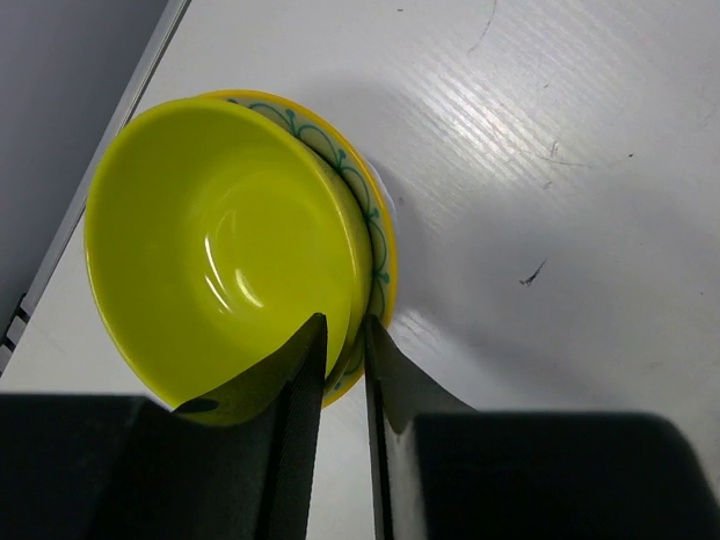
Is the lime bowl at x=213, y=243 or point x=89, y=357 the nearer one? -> The lime bowl at x=213, y=243.
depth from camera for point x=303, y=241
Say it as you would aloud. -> Nineteen centimetres.
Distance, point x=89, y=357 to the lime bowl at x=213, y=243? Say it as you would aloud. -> Seventeen centimetres.
